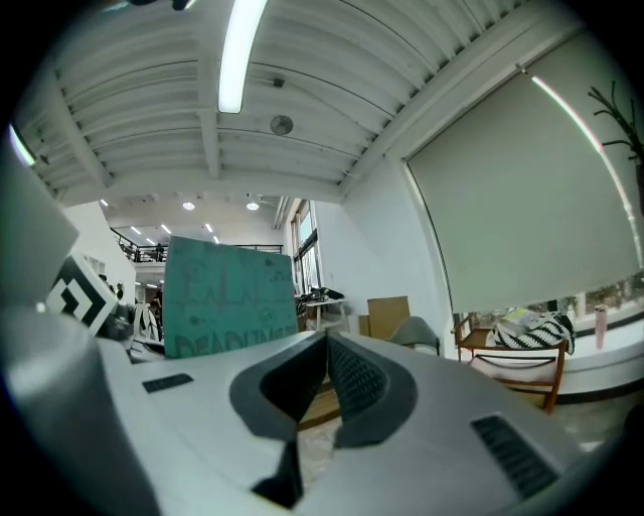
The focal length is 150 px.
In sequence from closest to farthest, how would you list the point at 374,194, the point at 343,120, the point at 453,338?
the point at 453,338 → the point at 343,120 → the point at 374,194

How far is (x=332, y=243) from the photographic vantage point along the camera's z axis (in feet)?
9.80

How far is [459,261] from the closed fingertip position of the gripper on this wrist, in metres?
1.65

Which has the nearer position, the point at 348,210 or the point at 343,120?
the point at 343,120

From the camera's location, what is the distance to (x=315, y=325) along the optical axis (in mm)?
2379

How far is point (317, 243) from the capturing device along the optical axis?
14.874 ft

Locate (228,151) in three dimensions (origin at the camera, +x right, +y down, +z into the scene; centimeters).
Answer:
(-119.8, -133.4, 145.2)

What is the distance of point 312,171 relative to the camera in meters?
2.10

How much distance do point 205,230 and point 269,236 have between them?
122.95 inches

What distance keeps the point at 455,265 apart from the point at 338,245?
191.6 centimetres

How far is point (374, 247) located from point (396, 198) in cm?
67.9

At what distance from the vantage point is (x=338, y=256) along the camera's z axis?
279.8cm

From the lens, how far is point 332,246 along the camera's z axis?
299.1 cm

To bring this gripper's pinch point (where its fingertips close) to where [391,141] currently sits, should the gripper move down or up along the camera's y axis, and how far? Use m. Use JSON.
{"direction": "up", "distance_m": 1.437}

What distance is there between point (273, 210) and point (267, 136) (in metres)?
6.57

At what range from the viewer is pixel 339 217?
272.6 centimetres

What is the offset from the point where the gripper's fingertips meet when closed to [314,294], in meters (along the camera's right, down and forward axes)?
(-0.175, 0.539, 2.356)

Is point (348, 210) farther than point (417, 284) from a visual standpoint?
Yes

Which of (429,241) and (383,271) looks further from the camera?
(383,271)

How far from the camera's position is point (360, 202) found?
2.17m

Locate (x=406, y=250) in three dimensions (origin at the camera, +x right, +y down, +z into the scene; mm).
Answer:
(865, -93, 1508)

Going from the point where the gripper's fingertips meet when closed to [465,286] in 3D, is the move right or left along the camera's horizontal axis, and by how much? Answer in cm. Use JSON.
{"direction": "right", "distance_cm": 130.6}

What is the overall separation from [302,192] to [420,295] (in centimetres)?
207.5

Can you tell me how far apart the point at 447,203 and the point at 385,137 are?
3.423 feet

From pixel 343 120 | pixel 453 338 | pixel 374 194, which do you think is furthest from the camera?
pixel 374 194

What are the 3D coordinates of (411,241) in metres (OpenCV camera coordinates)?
(0.892, -0.185, 1.448)

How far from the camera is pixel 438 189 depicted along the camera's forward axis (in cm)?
128.3
